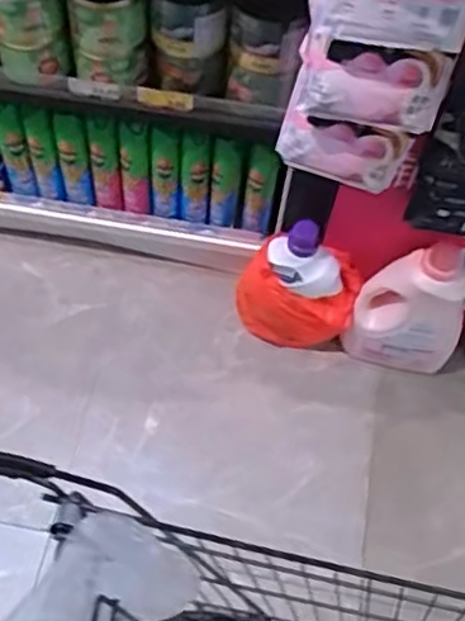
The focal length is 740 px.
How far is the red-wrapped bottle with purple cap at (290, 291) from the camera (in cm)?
155.5
